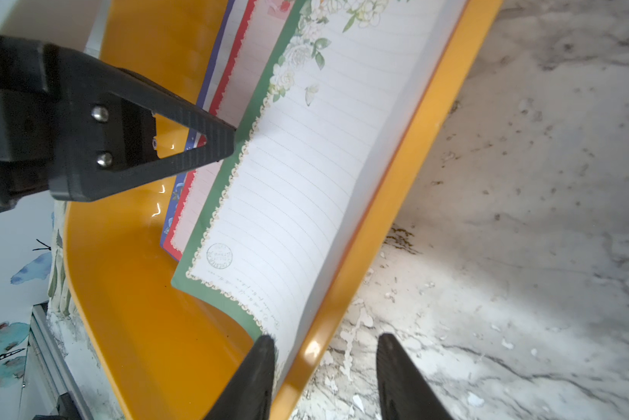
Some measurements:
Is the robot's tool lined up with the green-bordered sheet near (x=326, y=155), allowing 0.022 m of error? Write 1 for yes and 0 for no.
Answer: 0
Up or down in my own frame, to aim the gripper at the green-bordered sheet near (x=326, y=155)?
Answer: up
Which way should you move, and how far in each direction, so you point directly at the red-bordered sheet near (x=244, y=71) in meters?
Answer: left: 0.055, up: 0.085
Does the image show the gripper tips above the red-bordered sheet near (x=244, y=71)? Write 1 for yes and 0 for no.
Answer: 0
